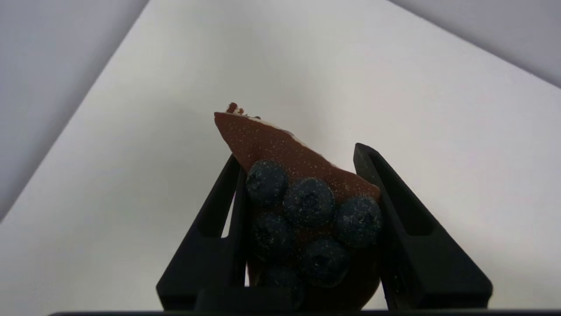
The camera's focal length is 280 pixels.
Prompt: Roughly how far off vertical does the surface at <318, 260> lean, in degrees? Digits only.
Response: 79

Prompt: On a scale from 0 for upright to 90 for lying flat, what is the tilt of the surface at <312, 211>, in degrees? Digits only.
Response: 80

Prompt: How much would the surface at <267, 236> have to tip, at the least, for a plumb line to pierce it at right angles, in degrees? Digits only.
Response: 13

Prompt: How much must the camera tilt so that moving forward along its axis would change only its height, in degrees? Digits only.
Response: 7

